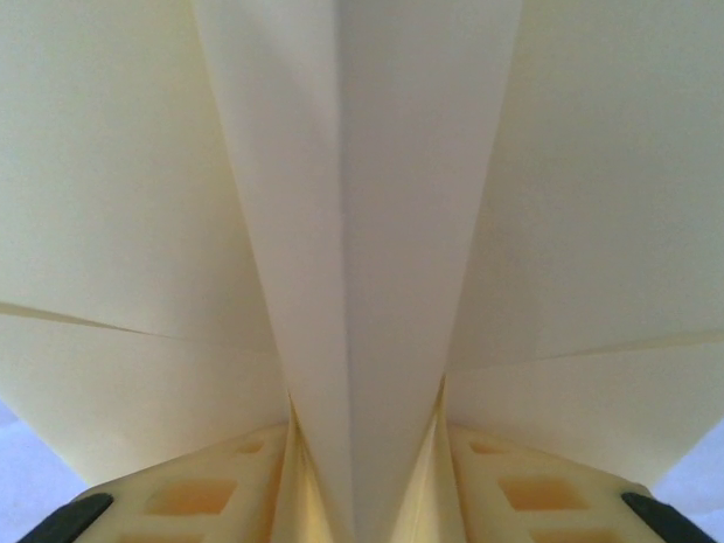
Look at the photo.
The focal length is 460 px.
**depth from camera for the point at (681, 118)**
Somewhere near 3.1 in.

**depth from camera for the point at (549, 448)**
Somewhere near 3.8 in.

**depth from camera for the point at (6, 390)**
Somewhere near 3.7 in.

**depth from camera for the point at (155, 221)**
Somewhere near 3.3 in.

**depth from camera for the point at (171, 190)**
Somewhere near 3.2 in.

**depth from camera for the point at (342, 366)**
Somewhere near 3.4 in.

